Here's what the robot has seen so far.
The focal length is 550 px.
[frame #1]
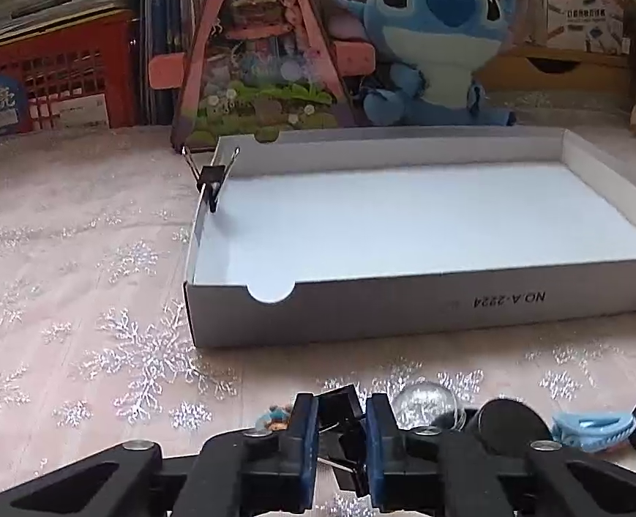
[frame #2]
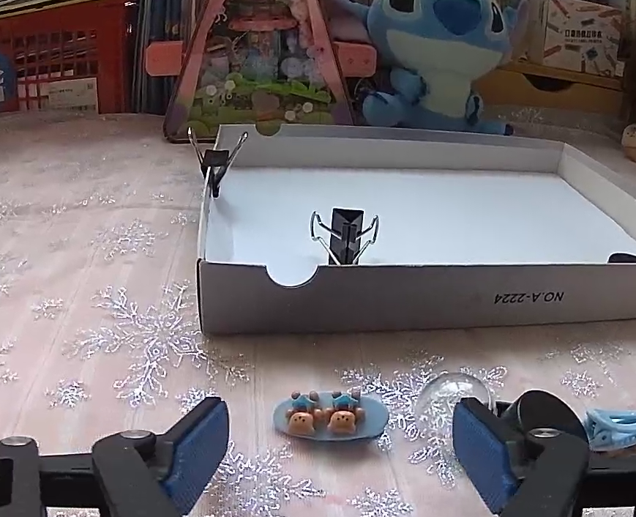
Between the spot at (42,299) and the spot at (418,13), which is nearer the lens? The spot at (42,299)
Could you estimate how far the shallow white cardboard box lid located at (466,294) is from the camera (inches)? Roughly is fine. 9 inches
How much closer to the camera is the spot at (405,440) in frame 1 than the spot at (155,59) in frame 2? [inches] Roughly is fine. 16 inches
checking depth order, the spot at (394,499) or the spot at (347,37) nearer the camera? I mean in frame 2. The spot at (394,499)
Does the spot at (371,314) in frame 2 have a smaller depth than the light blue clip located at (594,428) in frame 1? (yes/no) No
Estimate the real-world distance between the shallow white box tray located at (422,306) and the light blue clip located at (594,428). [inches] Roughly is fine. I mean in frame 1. 4 inches
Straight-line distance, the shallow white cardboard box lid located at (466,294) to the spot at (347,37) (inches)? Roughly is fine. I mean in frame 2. 16 inches
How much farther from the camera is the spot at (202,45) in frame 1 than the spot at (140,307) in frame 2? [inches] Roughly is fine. 9 inches
